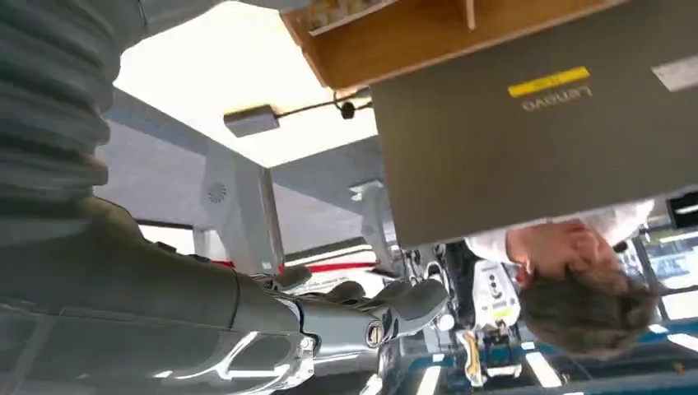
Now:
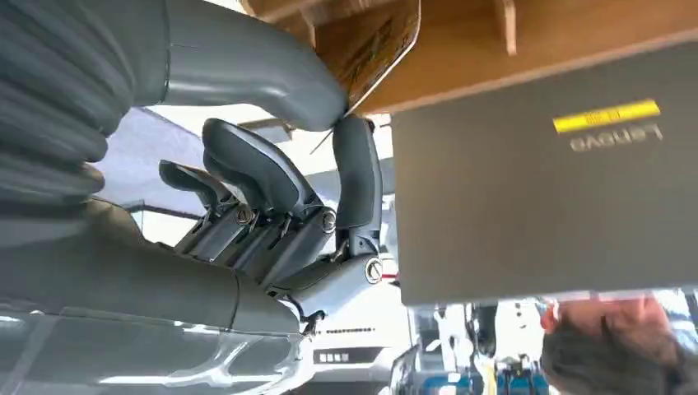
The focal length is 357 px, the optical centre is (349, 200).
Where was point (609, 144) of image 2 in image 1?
[553, 103]
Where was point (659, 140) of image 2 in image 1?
[590, 97]
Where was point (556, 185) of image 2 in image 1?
[514, 140]
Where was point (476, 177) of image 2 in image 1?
[449, 140]
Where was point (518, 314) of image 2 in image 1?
[493, 285]
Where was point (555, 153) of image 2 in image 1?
[511, 114]
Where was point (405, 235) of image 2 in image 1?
[394, 193]
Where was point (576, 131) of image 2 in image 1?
[526, 95]
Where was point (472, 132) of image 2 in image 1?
[442, 103]
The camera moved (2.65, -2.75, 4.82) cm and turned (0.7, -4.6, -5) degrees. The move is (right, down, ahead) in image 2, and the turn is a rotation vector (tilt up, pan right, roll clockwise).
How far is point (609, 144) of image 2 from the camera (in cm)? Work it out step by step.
In image 1: (553, 103)
Lens distortion: small
With the camera's turn undone = (553, 103) rotated by (-0.7, 4.6, 5) degrees = (600, 123)
Parallax in y = 123 - 144 = -21 px
Pixels from centre = 123 - 200 = -77 px
Depth = (focal length × move down - pixels from centre × move ahead) / parallax = (357 × (-2.75) - (-77) × 4.82) / (-21) = (-981.75 - (-371.14)) / (-21) = -610.61 / (-21) = 29.1 cm
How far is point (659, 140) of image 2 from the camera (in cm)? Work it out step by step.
In image 1: (590, 97)
Lens distortion: small
With the camera's turn undone = (590, 97) rotated by (-0.7, 4.6, 5) degrees = (642, 119)
Parallax in y = 119 - 140 = -21 px
Pixels from centre = 119 - 200 = -81 px
Depth = (focal length × move down - pixels from centre × move ahead) / parallax = (357 × (-2.75) - (-81) × 4.82) / (-21) = (-981.75 - (-390.42)) / (-21) = -591.33 / (-21) = 28.2 cm
